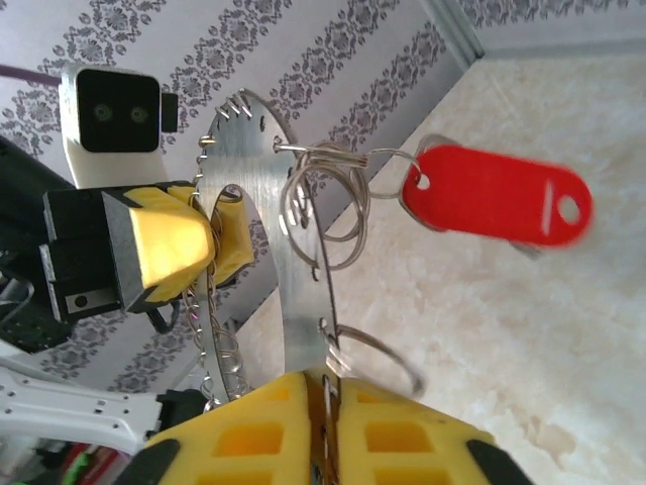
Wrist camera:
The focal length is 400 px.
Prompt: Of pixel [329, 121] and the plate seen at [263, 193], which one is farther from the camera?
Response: pixel [329, 121]

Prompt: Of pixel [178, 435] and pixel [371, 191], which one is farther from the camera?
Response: pixel [371, 191]

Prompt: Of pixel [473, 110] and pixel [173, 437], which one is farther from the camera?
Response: pixel [473, 110]

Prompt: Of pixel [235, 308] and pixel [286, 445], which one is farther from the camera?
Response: pixel [235, 308]

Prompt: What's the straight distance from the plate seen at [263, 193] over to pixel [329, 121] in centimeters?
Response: approximately 69 cm

